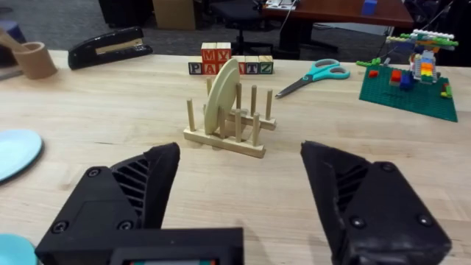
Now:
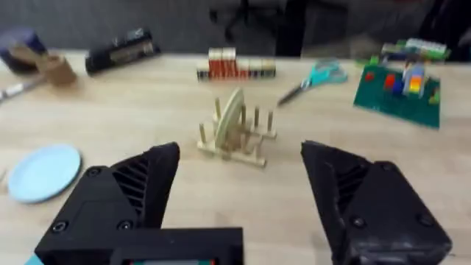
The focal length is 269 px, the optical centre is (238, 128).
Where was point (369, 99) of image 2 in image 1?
[375, 93]
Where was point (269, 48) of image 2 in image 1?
hidden
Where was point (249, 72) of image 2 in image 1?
[245, 65]
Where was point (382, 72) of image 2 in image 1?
[386, 70]
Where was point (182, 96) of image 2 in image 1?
[171, 89]
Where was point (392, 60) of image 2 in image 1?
[395, 61]
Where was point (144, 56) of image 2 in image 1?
[133, 52]
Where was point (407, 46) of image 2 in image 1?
[412, 34]
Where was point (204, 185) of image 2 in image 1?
[191, 175]
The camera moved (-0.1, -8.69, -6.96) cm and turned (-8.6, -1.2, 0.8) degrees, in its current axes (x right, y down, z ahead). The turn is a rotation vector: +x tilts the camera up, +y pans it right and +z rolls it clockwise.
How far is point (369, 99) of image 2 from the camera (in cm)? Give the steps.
Same point in image 1: (375, 93)
Lens distortion: small
Corrected for the turn = (375, 93) rotated by (8.6, 1.2, -0.8) degrees = (386, 48)
Disparity in y = 48 - 99 = -51 px
Pixels from centre = 48 - 128 = -80 px
Depth = (focal length · move down - pixels from centre · move ahead) / disparity = (269 · (-8.69) - (-80) · (-6.96)) / (-51) = (-2337.61 - 556.8) / (-51) = -2894.41 / (-51) = 56.8 cm
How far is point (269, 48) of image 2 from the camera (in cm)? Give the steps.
Same point in image 1: hidden, so can't triangulate
Depth by eye ≈ 222.8 cm
